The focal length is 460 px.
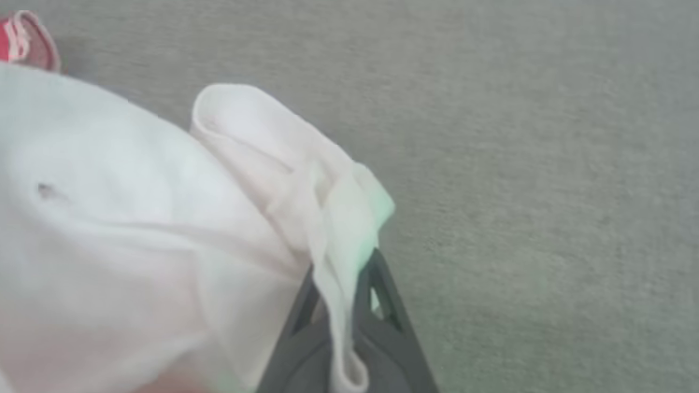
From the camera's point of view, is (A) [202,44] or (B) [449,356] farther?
(A) [202,44]

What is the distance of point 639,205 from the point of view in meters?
0.20

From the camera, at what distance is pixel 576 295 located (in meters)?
0.18

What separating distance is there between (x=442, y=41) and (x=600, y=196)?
10.5cm

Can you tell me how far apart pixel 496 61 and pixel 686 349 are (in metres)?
0.15

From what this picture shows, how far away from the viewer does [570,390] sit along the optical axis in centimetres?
17.2

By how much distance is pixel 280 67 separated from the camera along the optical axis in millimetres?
225

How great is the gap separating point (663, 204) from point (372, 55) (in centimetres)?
14.7

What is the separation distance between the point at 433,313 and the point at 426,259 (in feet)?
0.07

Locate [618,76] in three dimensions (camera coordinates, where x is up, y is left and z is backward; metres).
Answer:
(0.060, -0.133, -0.228)

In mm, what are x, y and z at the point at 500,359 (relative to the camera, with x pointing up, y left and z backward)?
(-61, -56, -176)

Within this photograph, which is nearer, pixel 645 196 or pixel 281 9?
pixel 645 196

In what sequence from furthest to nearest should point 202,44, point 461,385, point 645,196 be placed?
1. point 202,44
2. point 645,196
3. point 461,385

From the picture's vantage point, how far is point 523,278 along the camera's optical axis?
187 mm

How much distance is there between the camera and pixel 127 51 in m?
0.23

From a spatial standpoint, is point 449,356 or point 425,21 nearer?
point 449,356

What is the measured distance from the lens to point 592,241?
0.19m

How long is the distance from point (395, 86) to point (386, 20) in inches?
1.73

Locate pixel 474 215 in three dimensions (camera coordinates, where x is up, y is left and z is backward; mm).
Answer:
(-8, -52, -196)

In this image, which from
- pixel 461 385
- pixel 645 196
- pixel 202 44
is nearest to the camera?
pixel 461 385

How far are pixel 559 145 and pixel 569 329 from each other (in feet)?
0.27

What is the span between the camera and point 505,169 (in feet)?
0.67

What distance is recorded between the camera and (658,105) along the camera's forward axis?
221 millimetres
